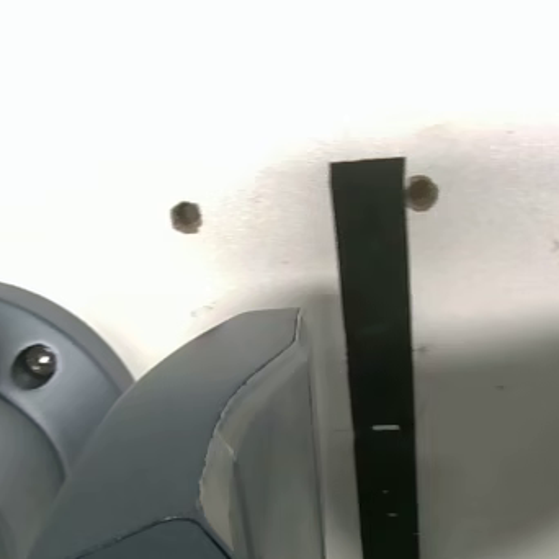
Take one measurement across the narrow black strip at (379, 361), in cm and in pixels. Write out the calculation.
Physical size ≈ 2.0 cm
Edge pixels: (348, 362), (413, 360)
Size in pixels = √((413 − 348)² + (362 − 360)²) = 65 px
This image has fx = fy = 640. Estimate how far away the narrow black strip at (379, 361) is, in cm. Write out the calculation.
Depth = focal length × physical size ÷ size in pixels = 640 × 2.0 ÷ 65 = 19.7 cm
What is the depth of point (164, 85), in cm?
16.3
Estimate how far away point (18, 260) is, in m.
0.186
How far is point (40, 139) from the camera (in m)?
0.171
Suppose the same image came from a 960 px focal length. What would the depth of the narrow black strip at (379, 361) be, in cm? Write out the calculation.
Depth = focal length × physical size ÷ size in pixels = 960 × 2.0 ÷ 65 = 29.5 cm
